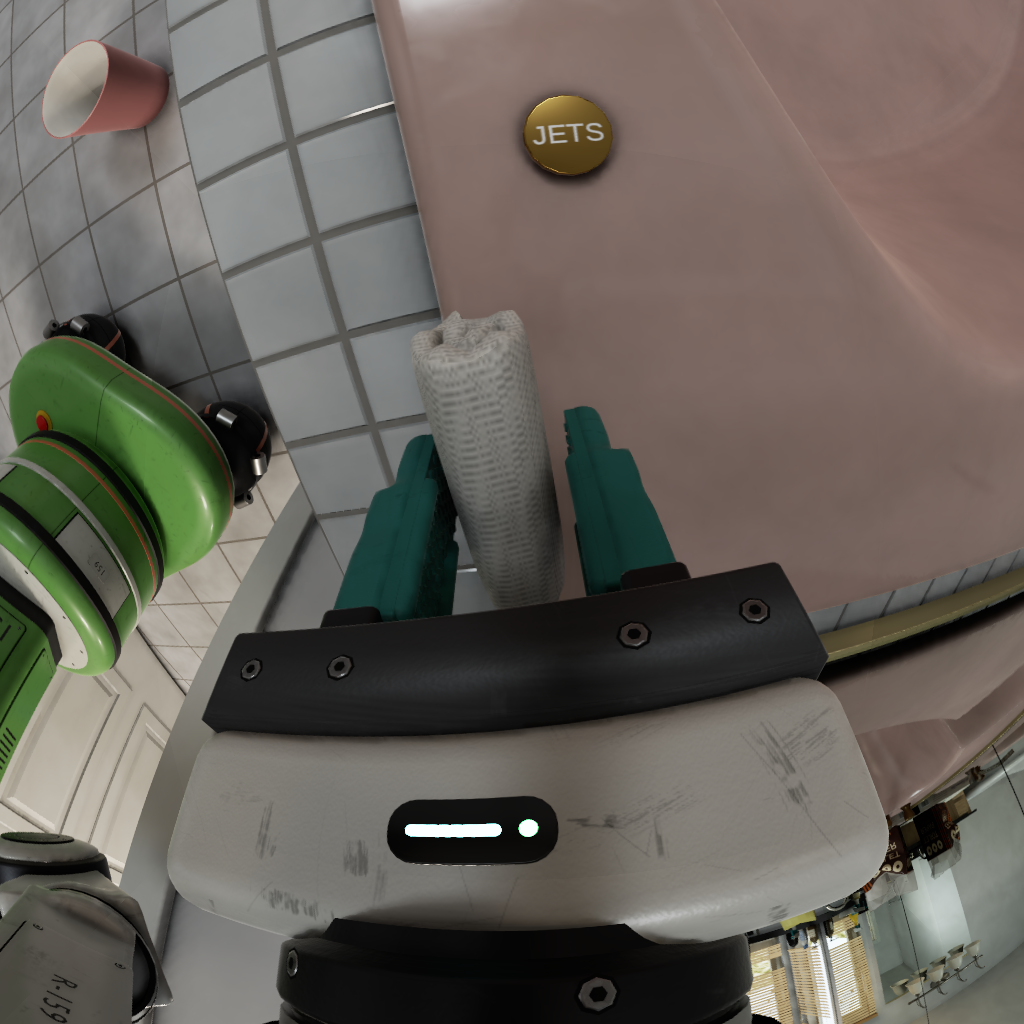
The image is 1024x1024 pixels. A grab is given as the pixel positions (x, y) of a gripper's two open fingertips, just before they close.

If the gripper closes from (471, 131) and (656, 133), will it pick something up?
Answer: Yes

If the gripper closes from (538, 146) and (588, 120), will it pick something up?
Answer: No

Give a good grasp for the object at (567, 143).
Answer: [[507, 99], [622, 176]]

